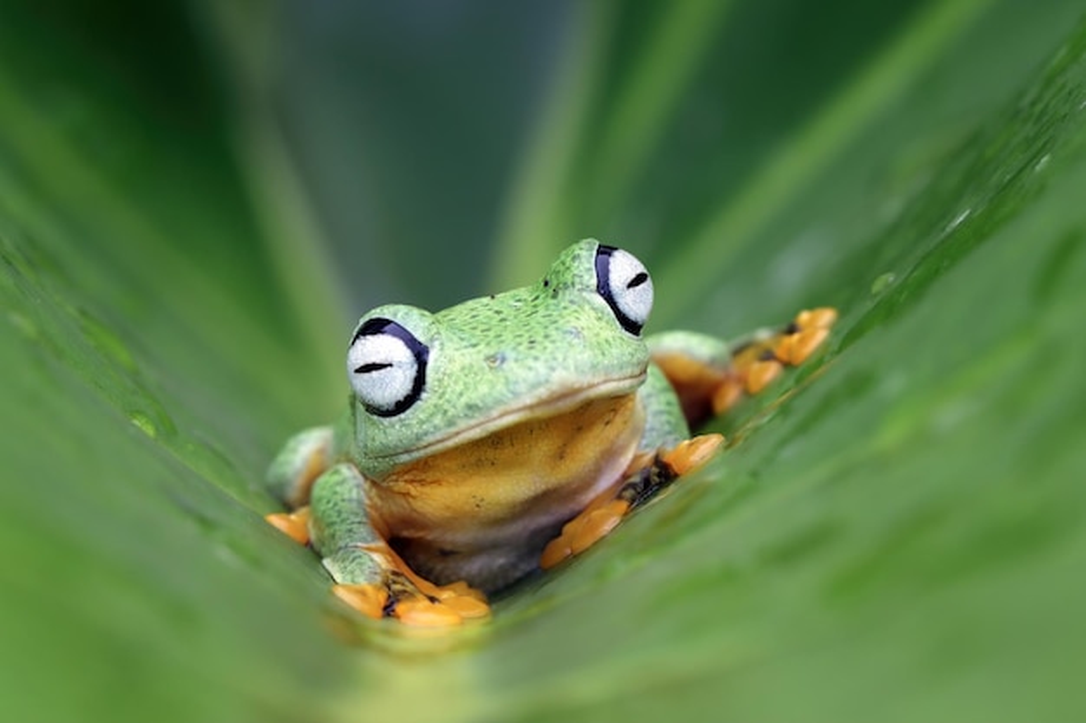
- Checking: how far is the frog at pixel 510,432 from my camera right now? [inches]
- The frog at pixel 510,432 is at a depth of 5.9 in.
